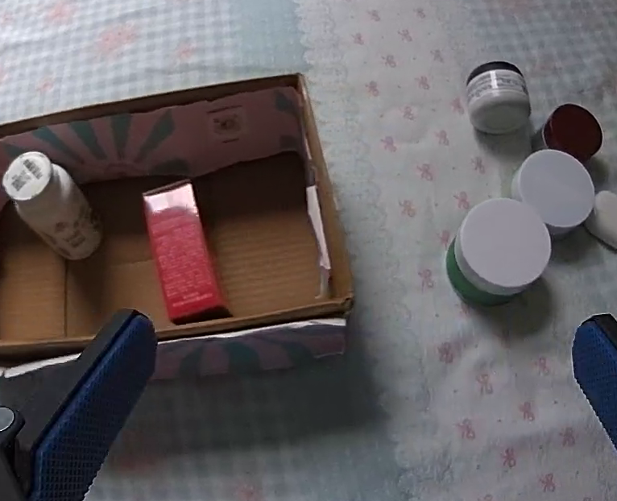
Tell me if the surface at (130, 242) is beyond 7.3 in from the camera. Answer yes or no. yes
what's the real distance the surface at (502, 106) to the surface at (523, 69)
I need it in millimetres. Around 96 mm, point to point.
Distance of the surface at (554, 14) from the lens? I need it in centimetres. Around 45.0 cm.
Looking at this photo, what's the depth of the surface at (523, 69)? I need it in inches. Roughly 17.0 in.
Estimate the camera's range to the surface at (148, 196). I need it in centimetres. Estimated at 36.9 cm.
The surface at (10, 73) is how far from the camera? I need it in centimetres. Depth: 47.0 cm.
